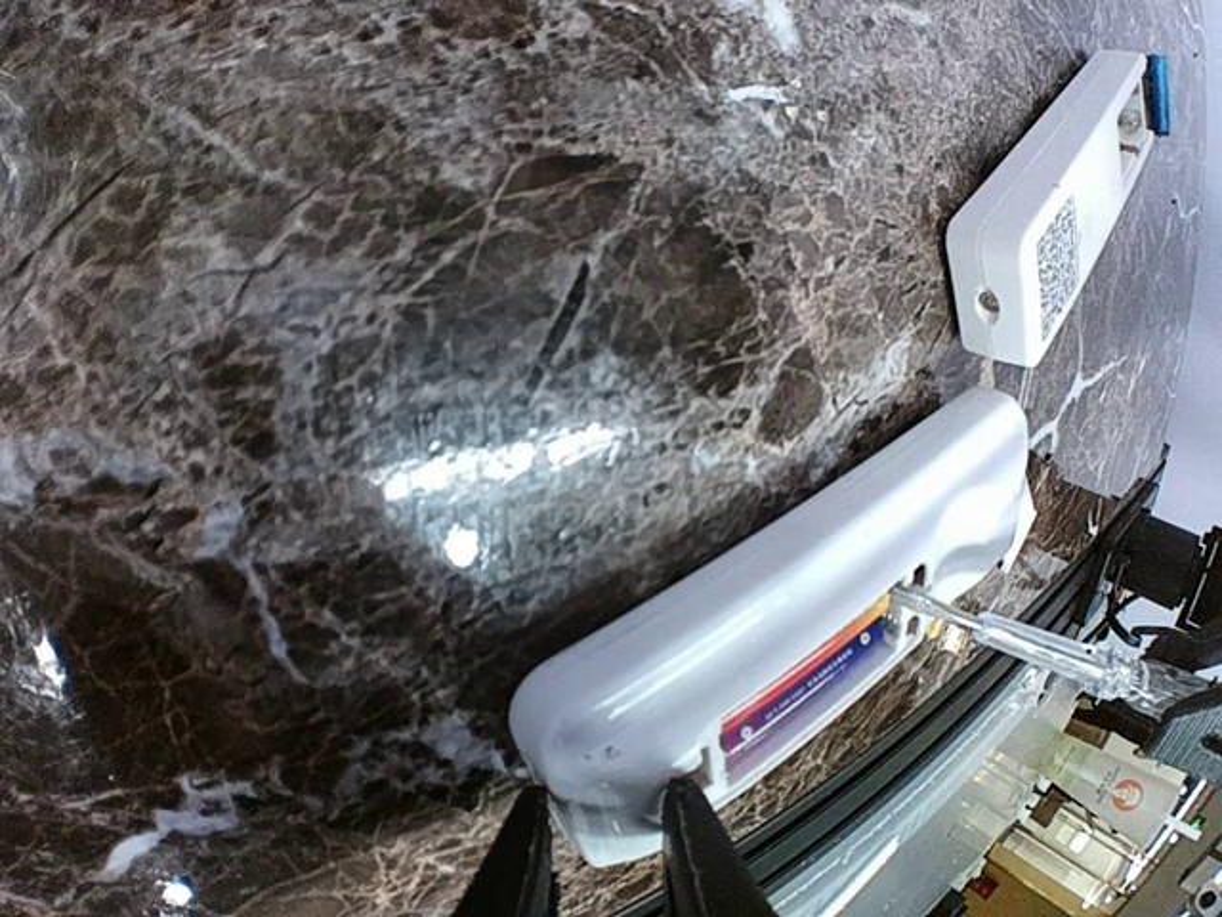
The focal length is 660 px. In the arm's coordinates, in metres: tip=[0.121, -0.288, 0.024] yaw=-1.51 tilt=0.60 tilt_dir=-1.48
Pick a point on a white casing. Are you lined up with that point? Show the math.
White casing: at (621, 715)
Where the gripper would land if lowered vertically: (556, 749)
Offset right in the picture ≈ 0.002 m
Offset up in the picture ≈ 0.019 m
Picture right, in the arm's axes = (cos(yaw), sin(yaw)) = (cos(-1.51), sin(-1.51)) = (0.061, -0.998)
Picture up, in the arm's axes = (-sin(yaw), cos(yaw)) = (0.998, 0.061)
Move = offset right × picture right + offset up × picture up = 0.002 × (0.061, -0.998) + 0.019 × (0.998, 0.061) = (0.019, -0.001) m
Target = tip + move = (0.121, -0.288) + (0.019, -0.001) = (0.140, -0.289) m
Distance to move = √(0.019² + (-0.001)²) = 0.019 m
Lined up (within 0.02 m)? 0.019 < 0.02, so yes
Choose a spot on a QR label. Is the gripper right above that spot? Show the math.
QR label: at (1058, 243)
Where the gripper would land if lowered vertically: (556, 749)
Offset right in the picture ≈ 0.117 m
Offset up in the picture ≈ 0.082 m
Picture right, in the arm's axes = (cos(yaw), sin(yaw)) = (cos(-1.51), sin(-1.51)) = (0.061, -0.998)
Picture up, in the arm's axes = (-sin(yaw), cos(yaw)) = (0.998, 0.061)
Move = offset right × picture right + offset up × picture up = 0.117 × (0.061, -0.998) + 0.082 × (0.998, 0.061) = (0.089, -0.112) m
Target = tip + move = (0.121, -0.288) + (0.089, -0.112) = (0.210, -0.400) m
Distance to move = √(0.089² + (-0.112)²) = 0.143 m
Lined up (within 0.02 m)? 0.143 ≥ 0.02, so no
